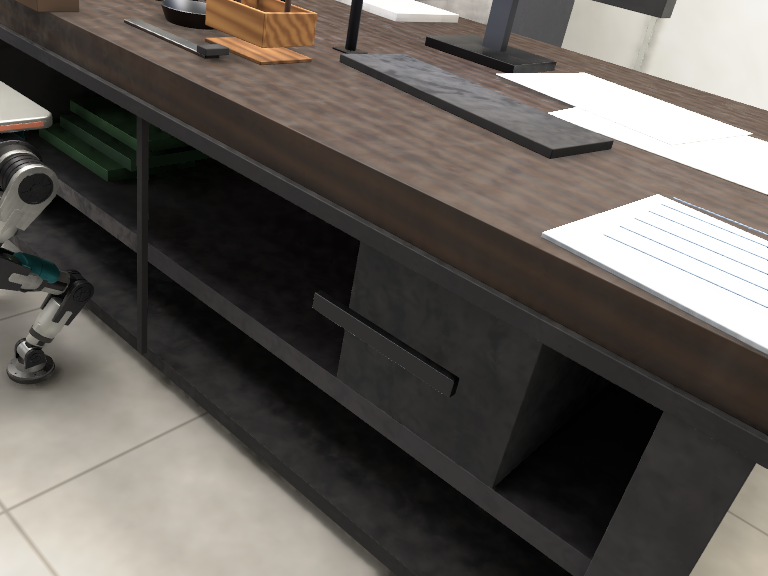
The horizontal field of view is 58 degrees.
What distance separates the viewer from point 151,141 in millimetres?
1920

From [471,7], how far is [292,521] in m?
1.862

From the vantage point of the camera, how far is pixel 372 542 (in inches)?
50.52

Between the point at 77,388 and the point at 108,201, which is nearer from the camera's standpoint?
the point at 77,388

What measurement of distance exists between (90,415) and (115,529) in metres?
0.332

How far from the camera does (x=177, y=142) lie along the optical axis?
198.6cm

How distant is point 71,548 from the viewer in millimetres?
1254

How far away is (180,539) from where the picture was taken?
1.311m

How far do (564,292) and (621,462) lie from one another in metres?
0.561

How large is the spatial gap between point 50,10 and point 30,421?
0.868 meters

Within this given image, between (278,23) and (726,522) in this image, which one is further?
(726,522)

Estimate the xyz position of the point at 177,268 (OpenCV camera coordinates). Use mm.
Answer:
(-469, -44, 1575)

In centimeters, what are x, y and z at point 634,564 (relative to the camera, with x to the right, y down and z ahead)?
(33.2, 36.7, 92.0)

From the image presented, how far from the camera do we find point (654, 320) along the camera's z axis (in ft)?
2.510

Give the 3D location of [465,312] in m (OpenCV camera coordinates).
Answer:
(0.125, 0.038, 1.065)

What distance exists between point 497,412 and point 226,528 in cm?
61.9

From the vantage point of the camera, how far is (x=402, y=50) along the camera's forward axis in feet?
5.689

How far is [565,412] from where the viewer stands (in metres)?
1.278

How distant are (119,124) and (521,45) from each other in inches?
47.98

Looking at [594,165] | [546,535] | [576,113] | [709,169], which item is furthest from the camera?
[576,113]

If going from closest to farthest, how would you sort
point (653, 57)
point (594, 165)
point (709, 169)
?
point (594, 165)
point (709, 169)
point (653, 57)

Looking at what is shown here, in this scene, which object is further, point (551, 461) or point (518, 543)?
point (518, 543)

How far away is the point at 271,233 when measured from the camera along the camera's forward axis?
1784mm
